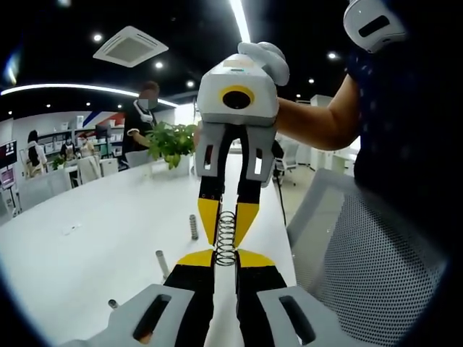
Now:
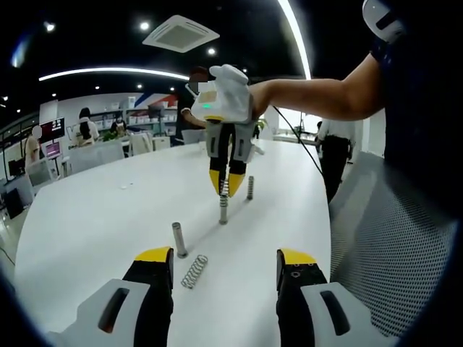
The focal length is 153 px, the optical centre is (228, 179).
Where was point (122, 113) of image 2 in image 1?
[71, 134]
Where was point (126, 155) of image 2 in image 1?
[75, 183]
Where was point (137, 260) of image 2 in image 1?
on the gripper
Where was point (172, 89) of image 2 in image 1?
[120, 106]
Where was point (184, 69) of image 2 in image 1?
[133, 85]
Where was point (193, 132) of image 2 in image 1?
[137, 154]
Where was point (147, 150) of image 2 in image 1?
[95, 175]
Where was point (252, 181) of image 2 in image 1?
[194, 220]
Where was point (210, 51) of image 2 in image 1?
[157, 65]
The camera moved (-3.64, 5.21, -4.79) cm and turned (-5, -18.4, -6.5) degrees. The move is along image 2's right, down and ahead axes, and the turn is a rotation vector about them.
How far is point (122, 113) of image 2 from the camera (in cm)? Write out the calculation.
In image 1: (71, 134)
Lens distortion: too large to triangulate
Depth by eye: about 356.7 cm
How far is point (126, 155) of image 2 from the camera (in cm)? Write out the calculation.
In image 1: (75, 183)
Lens distortion: too large to triangulate
Depth by eye: about 241.8 cm
